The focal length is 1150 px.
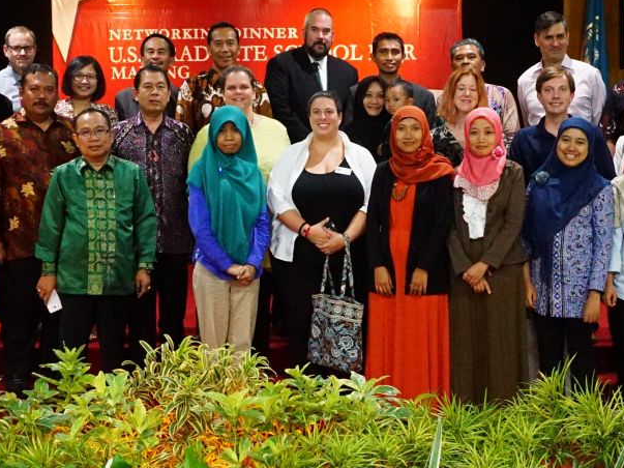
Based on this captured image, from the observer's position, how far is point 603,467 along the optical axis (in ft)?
11.3

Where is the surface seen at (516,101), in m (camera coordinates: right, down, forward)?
(1.08, -0.70, 6.07)

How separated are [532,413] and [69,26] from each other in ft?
21.3

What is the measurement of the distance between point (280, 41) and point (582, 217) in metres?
5.11

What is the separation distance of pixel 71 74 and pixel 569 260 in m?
2.18

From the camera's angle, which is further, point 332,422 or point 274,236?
point 274,236

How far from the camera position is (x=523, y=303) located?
14.6 feet

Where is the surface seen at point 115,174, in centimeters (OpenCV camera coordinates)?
(-77, -23, 451)

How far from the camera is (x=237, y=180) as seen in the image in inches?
179

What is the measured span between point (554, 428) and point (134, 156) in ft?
7.15

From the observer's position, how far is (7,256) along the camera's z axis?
15.3ft

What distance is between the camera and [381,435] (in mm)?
3331

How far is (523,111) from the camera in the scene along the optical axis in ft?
18.3

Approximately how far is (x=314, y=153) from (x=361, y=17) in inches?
182

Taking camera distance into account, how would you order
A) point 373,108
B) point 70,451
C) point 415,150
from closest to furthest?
point 70,451 → point 415,150 → point 373,108

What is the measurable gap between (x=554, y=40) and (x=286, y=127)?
1285mm

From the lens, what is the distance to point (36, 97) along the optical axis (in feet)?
15.4

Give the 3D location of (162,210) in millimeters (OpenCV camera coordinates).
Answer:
(-619, -96, 4785)

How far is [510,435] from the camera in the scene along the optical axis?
346cm

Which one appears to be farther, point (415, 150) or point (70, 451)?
point (415, 150)

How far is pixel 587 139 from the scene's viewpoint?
4337 millimetres

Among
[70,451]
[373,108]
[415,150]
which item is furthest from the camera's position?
[373,108]

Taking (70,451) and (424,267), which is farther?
(424,267)
